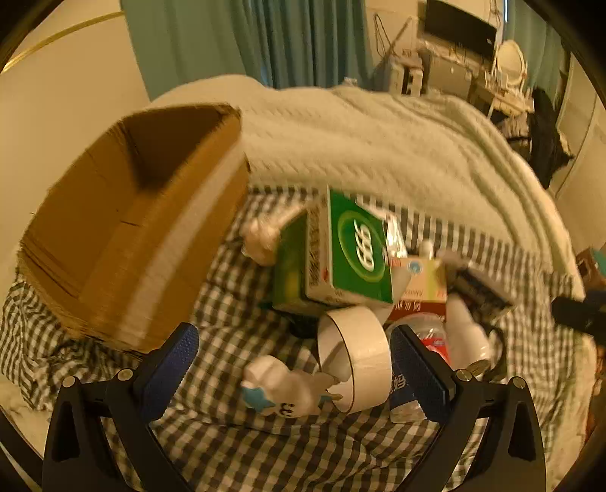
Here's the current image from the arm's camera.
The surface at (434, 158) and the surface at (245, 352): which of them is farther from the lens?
surface at (434, 158)
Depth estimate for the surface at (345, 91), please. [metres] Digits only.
0.481
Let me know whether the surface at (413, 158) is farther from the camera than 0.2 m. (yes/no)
Yes.
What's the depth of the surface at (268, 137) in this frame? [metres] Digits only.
0.420
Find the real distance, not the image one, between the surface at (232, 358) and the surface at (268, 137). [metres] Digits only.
0.400
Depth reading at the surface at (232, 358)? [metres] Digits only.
0.209
